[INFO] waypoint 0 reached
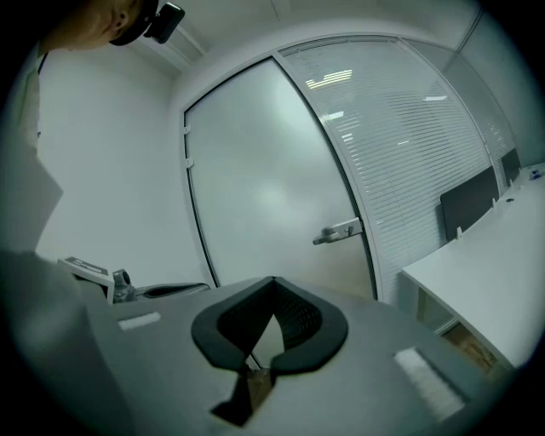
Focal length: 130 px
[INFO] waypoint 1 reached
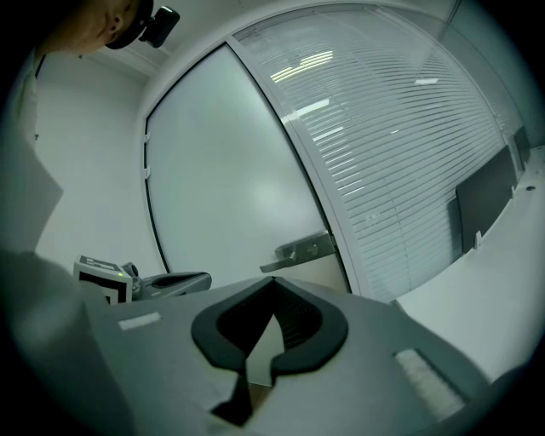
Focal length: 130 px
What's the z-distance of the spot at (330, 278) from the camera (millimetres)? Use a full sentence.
Along the camera's viewing axis, the spot at (330, 278) is 352 mm out.

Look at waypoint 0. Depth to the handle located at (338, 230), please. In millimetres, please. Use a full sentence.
The scene depth at the handle located at (338, 230) is 509 mm.

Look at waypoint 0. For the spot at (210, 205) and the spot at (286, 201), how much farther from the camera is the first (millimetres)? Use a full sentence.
Relative to the spot at (286, 201), the spot at (210, 205) is further back by 134 mm.

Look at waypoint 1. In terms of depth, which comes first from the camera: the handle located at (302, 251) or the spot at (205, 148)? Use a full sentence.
The nearer to the camera, of the handle located at (302, 251) and the spot at (205, 148), is the handle located at (302, 251).

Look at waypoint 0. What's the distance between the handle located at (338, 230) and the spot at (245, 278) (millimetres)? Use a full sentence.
Measured point to point, the handle located at (338, 230) and the spot at (245, 278) are 528 mm apart.

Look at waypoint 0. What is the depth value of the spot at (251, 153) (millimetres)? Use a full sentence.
The photo places the spot at (251, 153) at a depth of 634 mm.

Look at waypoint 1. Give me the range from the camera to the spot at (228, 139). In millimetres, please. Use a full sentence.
The spot at (228, 139) has a depth from the camera of 424 mm.

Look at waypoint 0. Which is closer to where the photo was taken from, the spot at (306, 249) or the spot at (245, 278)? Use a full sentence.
Comparing the spot at (306, 249) with the spot at (245, 278), the nearer to the camera is the spot at (306, 249).

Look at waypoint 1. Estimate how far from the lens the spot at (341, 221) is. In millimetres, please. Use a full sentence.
Measured from the camera, the spot at (341, 221) is 312 mm away.

